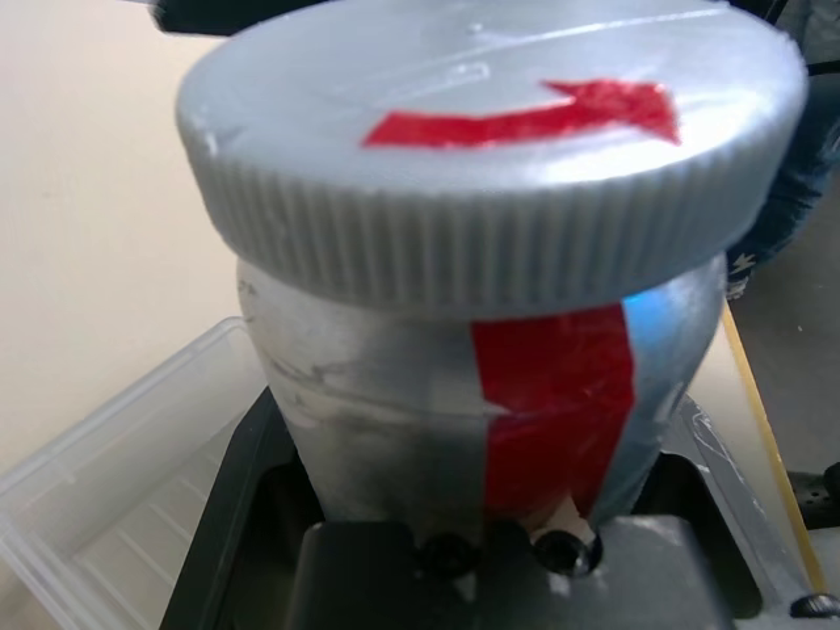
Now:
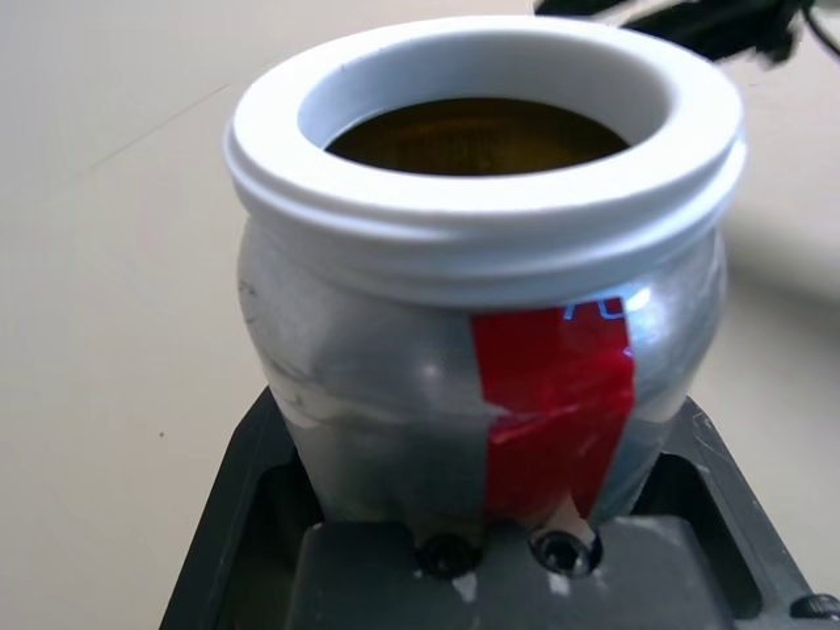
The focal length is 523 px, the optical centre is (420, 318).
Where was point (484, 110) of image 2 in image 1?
out of view
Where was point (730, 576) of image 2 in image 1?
on the gripper
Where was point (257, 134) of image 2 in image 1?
out of view
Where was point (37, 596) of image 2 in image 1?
out of view
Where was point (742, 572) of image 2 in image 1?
on the gripper
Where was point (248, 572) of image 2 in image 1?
on the gripper
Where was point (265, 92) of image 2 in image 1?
out of view
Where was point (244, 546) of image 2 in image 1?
on the gripper
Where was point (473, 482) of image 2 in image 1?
on the gripper
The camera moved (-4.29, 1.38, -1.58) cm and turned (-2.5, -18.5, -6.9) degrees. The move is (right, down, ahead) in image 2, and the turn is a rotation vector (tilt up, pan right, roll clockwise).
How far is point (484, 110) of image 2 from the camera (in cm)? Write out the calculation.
In image 1: out of view, so can't triangulate
Estimated depth ~ 8.2 cm
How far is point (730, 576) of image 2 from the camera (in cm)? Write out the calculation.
In image 1: it moves with the camera, so can't triangulate
Estimated depth ~ 6.6 cm
